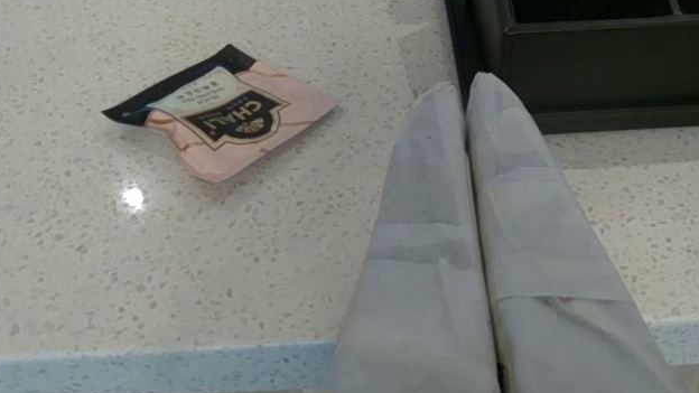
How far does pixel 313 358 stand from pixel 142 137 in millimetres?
156

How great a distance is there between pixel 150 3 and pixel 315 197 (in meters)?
0.200

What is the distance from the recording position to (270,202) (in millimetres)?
350

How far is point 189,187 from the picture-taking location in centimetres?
35.8

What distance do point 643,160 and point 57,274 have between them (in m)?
0.277

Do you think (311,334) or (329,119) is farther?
(329,119)

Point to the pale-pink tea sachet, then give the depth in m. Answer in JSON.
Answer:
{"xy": [222, 112], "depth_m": 0.380}

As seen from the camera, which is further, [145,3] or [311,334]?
[145,3]

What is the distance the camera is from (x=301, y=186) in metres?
0.355

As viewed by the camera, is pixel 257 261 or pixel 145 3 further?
pixel 145 3

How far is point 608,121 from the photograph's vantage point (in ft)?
1.158

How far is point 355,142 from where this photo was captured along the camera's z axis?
37.0 cm

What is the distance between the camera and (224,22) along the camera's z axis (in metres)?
0.445

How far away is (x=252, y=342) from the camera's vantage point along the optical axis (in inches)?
11.91

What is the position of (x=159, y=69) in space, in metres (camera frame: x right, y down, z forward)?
(-0.109, -0.073, 0.420)

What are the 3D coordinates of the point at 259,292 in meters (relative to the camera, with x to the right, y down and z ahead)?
(-0.038, 0.040, 0.317)

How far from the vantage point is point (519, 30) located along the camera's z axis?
1.016 feet

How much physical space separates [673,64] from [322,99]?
17.7cm
